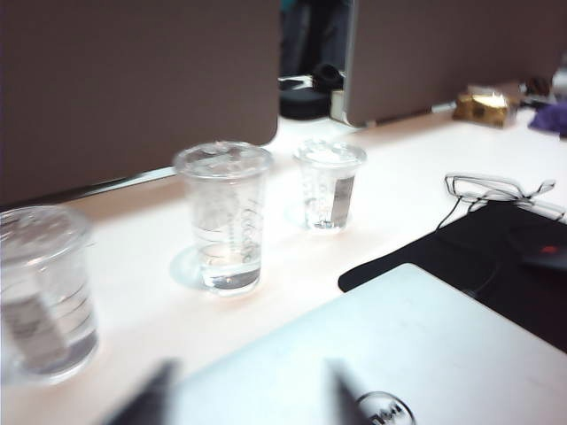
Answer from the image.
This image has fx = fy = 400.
Pixel (73,16) or pixel (67,353): which one is nearer the camera?

Pixel (67,353)

Pixel (367,125) or pixel (325,304): which one is nearer the camera?

Pixel (325,304)

Pixel (336,152) or pixel (415,102): which one is nearer the camera?

Pixel (336,152)

Estimate the camera's range to pixel (383,117).

101.2 cm

